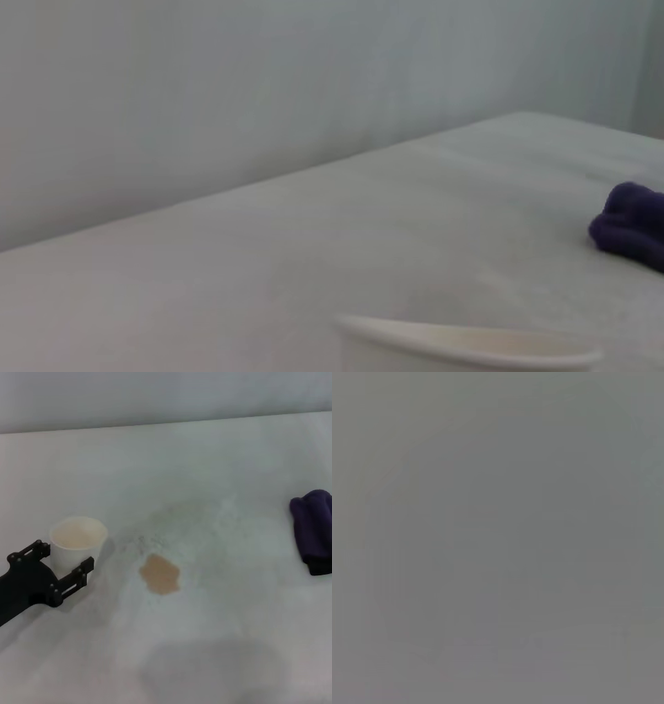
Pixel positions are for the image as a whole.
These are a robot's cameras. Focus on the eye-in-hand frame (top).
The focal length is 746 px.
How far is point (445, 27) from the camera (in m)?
0.755
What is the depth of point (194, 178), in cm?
56.5
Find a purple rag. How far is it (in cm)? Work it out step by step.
Position in the image: (630, 224)
Edge pixels: (623, 256), (649, 188)
Apparent size = √((649 − 623)² + (256 − 188)²) = 73 px
Real size ≈ 4.8 cm
Depth = focal length × real size ÷ apparent size = 746 × 4.8 ÷ 73 = 49.1 cm
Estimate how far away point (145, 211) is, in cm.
53.9
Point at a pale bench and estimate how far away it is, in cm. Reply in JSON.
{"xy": [247, 291], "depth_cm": 41.6}
